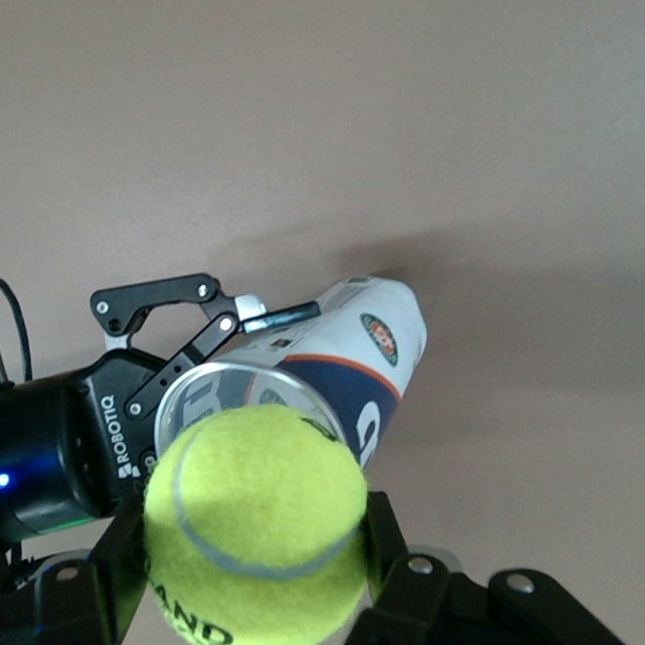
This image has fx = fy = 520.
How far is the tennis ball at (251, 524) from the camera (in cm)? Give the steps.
Real size ≈ 5.5 cm
Opposite edges: (145, 524), (359, 524)
Apparent size = 359 − 145 = 214 px
Distance = focal length × real size / apparent size = 520 × 5.5 / 214 = 13.4 cm
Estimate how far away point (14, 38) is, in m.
0.43
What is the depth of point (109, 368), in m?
0.25
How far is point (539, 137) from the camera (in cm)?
30.4
